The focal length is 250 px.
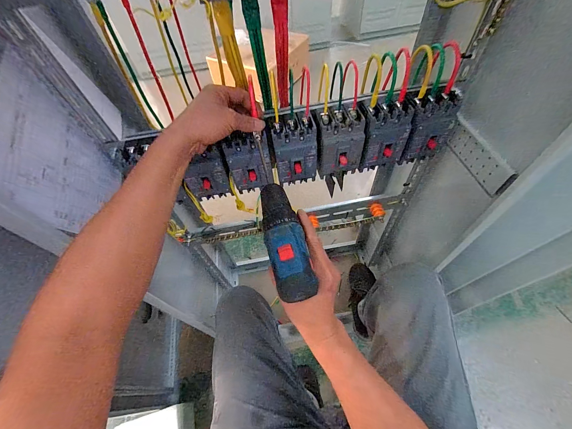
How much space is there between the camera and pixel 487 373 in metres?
0.93

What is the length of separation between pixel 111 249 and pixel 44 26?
0.39m

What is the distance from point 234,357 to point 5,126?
53.4 cm

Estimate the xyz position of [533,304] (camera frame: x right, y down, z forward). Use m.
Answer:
(1.049, 0.382, 1.063)

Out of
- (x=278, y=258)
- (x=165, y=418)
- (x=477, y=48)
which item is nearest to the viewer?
(x=278, y=258)

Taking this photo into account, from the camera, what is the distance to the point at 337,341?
0.33 metres

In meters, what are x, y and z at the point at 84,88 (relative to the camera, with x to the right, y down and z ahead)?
(-0.356, -0.221, 0.441)

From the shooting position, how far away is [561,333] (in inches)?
40.47

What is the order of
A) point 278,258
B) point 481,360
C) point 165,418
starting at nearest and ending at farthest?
point 278,258 → point 165,418 → point 481,360

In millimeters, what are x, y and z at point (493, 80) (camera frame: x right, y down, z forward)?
(363, -234, 437)

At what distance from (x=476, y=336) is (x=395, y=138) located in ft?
3.36

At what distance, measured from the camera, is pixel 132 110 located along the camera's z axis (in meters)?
0.54

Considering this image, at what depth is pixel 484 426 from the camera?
880 mm

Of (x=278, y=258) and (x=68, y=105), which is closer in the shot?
(x=278, y=258)

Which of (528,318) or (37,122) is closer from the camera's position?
(37,122)

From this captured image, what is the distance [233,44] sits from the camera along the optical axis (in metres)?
0.33

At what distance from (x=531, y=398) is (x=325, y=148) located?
115.9 cm

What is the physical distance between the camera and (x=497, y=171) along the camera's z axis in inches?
17.22

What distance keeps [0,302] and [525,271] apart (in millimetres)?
1125

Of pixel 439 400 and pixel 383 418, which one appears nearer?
pixel 383 418

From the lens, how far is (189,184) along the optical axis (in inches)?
17.75

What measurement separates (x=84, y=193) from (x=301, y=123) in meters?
0.36

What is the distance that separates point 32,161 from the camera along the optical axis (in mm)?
317
